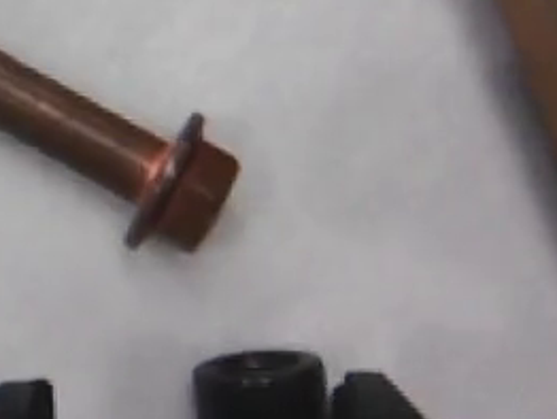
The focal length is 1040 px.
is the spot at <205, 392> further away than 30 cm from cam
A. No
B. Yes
A
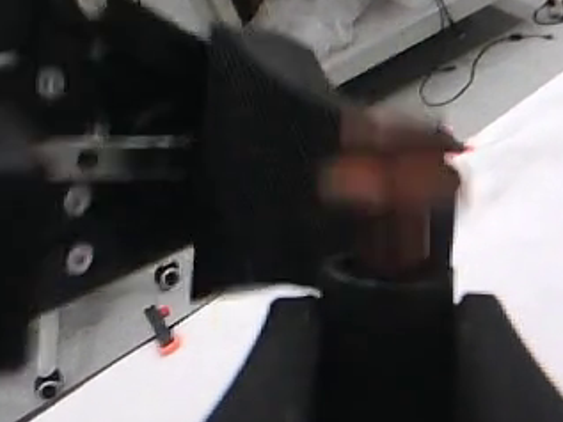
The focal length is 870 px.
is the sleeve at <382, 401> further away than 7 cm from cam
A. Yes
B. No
A
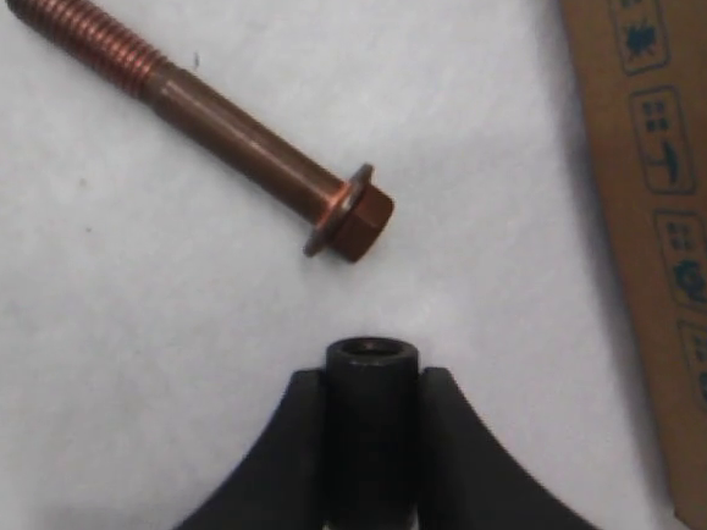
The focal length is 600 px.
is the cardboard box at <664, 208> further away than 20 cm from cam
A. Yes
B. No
B
